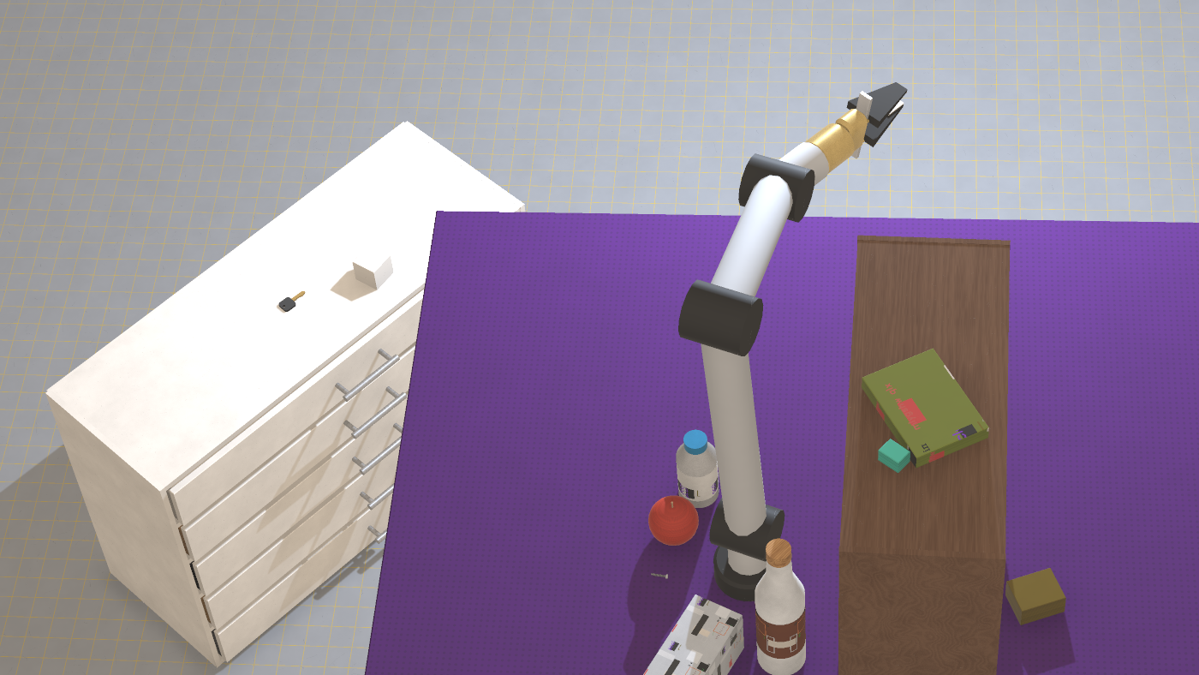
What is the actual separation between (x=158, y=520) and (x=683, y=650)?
1141mm

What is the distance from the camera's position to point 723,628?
3348 millimetres

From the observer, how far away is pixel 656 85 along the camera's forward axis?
5198 millimetres

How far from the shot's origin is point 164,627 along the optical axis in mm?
4499

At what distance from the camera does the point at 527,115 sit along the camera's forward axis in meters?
5.171

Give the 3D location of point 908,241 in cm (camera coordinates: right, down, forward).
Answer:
(35.9, -11.1, 321.2)

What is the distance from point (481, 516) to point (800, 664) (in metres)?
0.471

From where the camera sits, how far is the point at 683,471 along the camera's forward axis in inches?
138.00

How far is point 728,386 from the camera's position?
3093 mm

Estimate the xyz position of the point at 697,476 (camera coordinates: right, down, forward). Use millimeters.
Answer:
(124, 177, 3502)

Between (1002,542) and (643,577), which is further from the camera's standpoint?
(643,577)

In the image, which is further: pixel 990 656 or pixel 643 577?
pixel 643 577

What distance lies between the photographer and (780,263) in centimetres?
380.6

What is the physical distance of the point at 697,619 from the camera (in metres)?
3.359

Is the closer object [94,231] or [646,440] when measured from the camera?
[646,440]

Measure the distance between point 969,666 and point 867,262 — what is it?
0.478 meters

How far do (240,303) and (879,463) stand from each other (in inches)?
60.97
